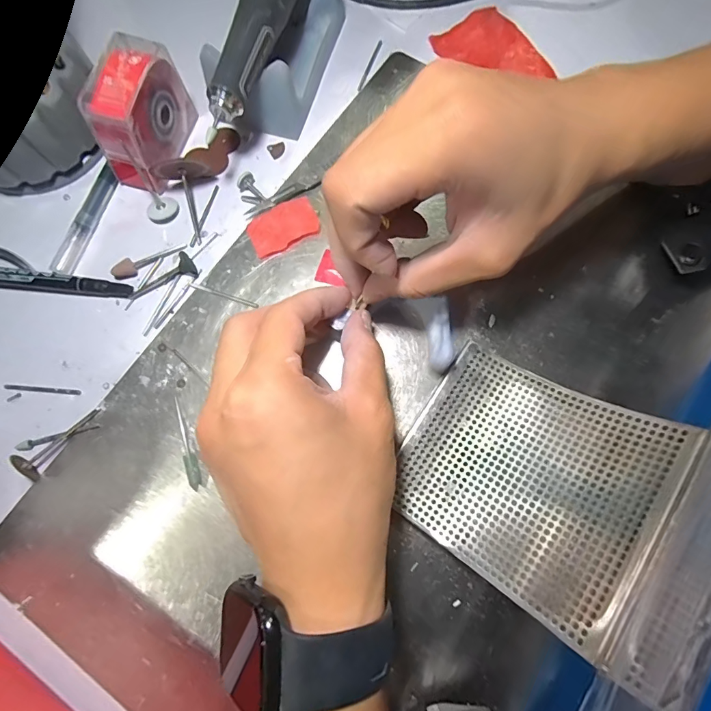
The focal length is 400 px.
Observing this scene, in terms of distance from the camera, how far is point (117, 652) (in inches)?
7.88

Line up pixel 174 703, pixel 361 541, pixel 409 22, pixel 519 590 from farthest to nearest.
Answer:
pixel 409 22
pixel 174 703
pixel 519 590
pixel 361 541

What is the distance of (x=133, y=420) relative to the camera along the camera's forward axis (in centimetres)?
22.4

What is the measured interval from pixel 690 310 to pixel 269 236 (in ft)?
0.82

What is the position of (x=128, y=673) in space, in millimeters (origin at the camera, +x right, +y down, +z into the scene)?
(-111, 156, 198)

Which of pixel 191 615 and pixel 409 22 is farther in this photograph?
pixel 409 22

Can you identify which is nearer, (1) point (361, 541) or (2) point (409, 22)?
(1) point (361, 541)

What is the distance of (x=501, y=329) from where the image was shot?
0.23 metres

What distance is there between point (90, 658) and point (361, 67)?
0.38m

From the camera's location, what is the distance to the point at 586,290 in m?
0.23

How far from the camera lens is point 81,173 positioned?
259 mm

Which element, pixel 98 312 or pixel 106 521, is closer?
pixel 106 521

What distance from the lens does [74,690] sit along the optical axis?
196 mm

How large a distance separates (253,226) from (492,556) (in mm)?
220

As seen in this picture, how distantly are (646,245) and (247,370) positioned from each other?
23.9 centimetres

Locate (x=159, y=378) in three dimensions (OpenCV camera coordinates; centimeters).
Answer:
(-11.1, 1.3, 22.9)

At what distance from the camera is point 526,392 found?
210 mm

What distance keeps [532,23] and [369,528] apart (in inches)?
14.30

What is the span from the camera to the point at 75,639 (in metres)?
0.20

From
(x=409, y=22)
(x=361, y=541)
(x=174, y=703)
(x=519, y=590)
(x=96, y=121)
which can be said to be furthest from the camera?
(x=409, y=22)

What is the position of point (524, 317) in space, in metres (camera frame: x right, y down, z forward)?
(0.098, -0.022, 0.234)

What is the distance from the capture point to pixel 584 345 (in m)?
0.23

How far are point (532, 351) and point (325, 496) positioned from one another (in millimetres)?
150
